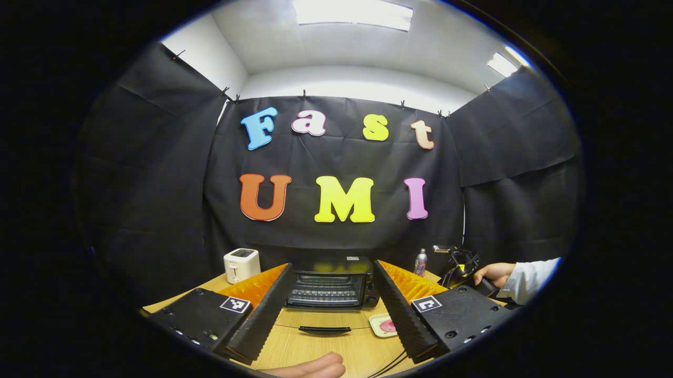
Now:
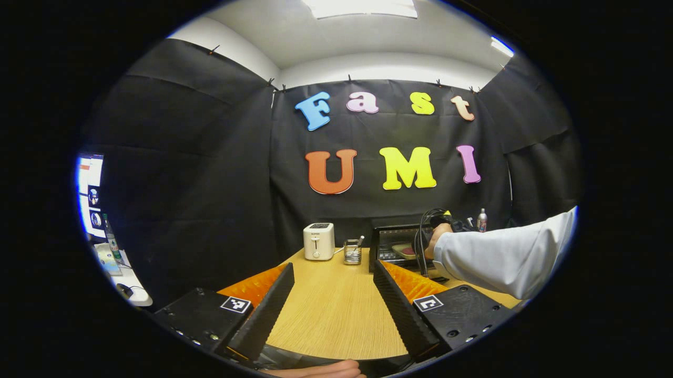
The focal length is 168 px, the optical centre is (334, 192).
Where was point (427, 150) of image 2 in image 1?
[370, 181]
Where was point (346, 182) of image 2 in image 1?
[276, 210]
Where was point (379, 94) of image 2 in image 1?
[331, 114]
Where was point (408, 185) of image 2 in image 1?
[342, 218]
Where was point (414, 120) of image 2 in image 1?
[362, 146]
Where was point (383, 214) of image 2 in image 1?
[310, 246]
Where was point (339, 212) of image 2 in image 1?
[268, 240]
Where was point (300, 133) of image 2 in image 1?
[239, 152]
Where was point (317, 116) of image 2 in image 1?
[259, 135]
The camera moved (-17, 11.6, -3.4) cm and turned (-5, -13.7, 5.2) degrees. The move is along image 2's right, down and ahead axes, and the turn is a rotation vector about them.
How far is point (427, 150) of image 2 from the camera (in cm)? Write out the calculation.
Same point in image 1: (370, 181)
Lens distortion: too large to triangulate
Estimated depth ~ 92.3 cm
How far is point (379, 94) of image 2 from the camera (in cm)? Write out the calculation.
Same point in image 1: (331, 114)
Lens distortion: too large to triangulate
Estimated depth ~ 100.6 cm
